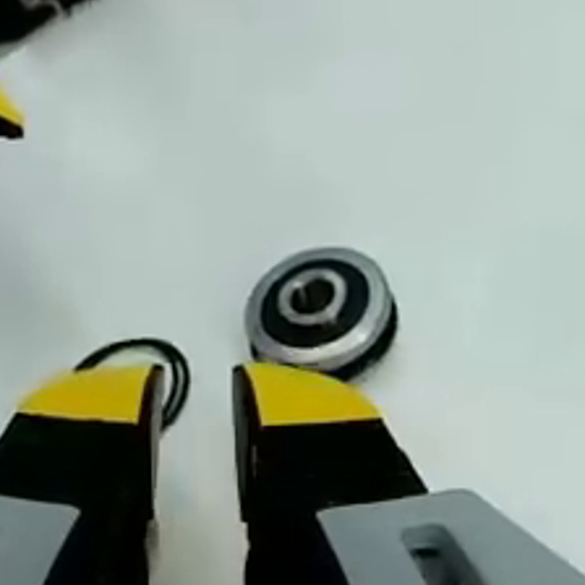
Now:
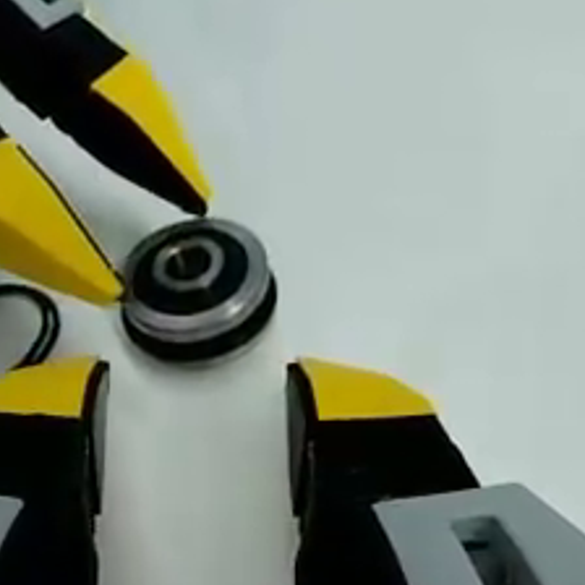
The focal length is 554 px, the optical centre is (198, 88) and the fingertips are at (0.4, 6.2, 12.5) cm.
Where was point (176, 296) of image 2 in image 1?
[304, 329]
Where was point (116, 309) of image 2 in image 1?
[245, 347]
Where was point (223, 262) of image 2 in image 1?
[346, 291]
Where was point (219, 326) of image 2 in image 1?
[348, 354]
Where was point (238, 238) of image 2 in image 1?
[357, 265]
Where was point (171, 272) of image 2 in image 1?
[296, 307]
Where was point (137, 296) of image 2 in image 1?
[266, 333]
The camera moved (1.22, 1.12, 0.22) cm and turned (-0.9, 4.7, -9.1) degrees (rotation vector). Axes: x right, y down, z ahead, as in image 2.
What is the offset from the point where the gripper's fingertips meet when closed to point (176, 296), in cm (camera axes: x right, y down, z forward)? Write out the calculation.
Same point in image 1: (304, 329)
Lens distortion: too large to triangulate
Estimated depth ≈ 13.2 cm
Right of the camera ≈ -0.6 cm
Down from the camera ≈ 5.2 cm
From the fingertips = (right, down, depth) − fingertips = (-0.6, 5.2, 13.2) − (0.4, 6.2, 12.5) = (-1.0, -1.0, 0.7) cm
If I closed now, would that point be between the fingertips? maybe
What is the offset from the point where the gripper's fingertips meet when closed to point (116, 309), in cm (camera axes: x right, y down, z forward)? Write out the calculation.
Same point in image 1: (245, 347)
Lens distortion: too large to triangulate
Estimated depth ≈ 15.6 cm
Right of the camera ≈ -2.5 cm
Down from the camera ≈ 6.6 cm
From the fingertips = (right, down, depth) − fingertips = (-2.5, 6.6, 15.6) − (0.4, 6.2, 12.5) = (-2.9, 0.4, 3.1) cm
If I closed now, would that point be between the fingertips? no
